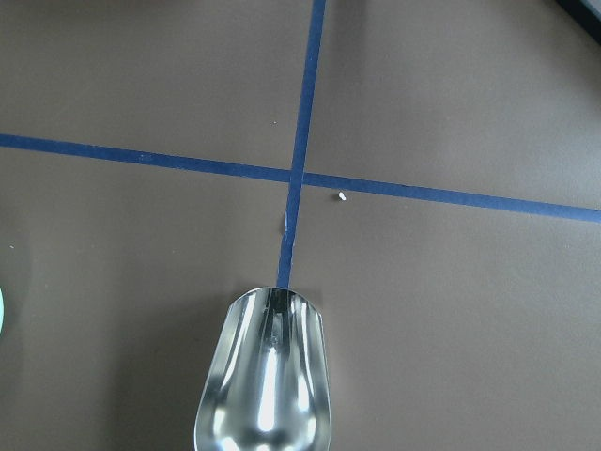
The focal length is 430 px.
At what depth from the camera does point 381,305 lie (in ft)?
1.150

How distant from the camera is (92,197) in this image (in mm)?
343

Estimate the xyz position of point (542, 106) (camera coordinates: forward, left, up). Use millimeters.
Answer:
(353, -196, 96)

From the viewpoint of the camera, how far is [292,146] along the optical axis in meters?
0.347

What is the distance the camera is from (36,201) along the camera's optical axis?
342 millimetres

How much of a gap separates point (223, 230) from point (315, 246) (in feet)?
0.242

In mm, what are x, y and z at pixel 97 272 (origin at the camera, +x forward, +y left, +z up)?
(344, 162, -39)

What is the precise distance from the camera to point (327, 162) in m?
0.348

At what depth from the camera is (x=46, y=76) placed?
0.341m

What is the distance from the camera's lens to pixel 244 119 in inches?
13.62

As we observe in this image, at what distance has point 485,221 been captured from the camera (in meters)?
0.352

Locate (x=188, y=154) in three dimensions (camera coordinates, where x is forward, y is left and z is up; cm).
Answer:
(34.5, 9.0, 5.5)

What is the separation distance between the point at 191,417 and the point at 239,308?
10.0 cm

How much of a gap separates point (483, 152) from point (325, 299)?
17.4 cm

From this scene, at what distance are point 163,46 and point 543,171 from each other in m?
0.321

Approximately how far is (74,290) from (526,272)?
36.3 centimetres

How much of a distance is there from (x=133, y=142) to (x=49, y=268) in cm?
12.0

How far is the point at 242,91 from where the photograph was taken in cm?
34.6
